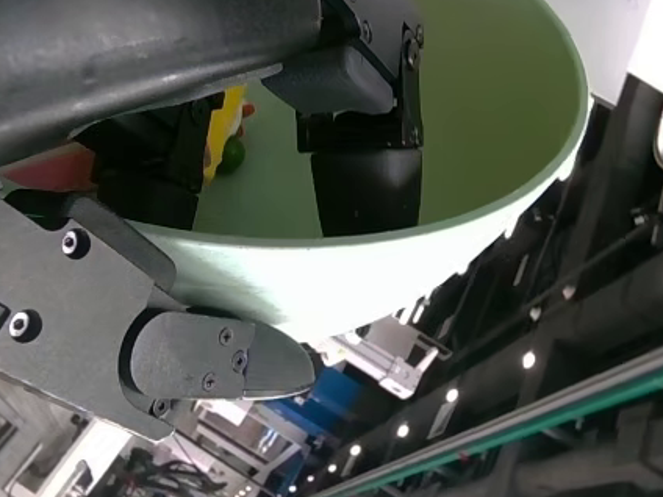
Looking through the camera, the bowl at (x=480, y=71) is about 207mm away.
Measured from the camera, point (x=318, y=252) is 113mm away.
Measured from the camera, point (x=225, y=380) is 116mm away.
